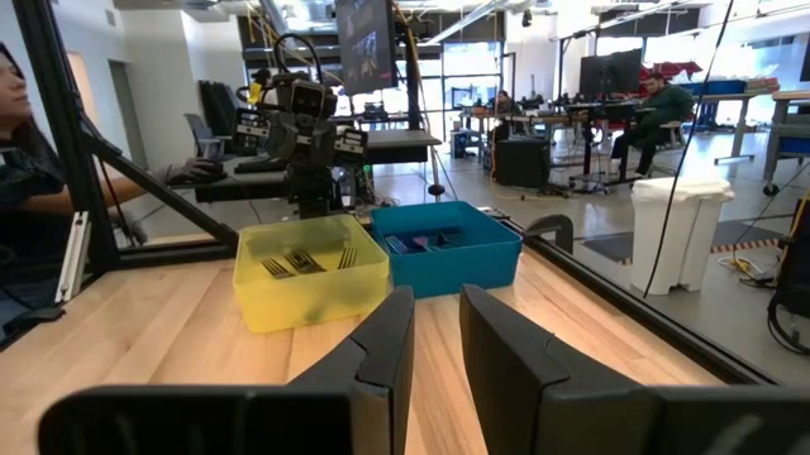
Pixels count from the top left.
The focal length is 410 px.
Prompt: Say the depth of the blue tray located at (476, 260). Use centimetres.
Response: About 54.3cm.

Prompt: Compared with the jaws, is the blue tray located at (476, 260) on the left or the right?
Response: Right.

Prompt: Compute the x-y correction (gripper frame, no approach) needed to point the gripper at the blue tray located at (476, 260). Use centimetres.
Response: Right by 8.5cm and down by 17.4cm.

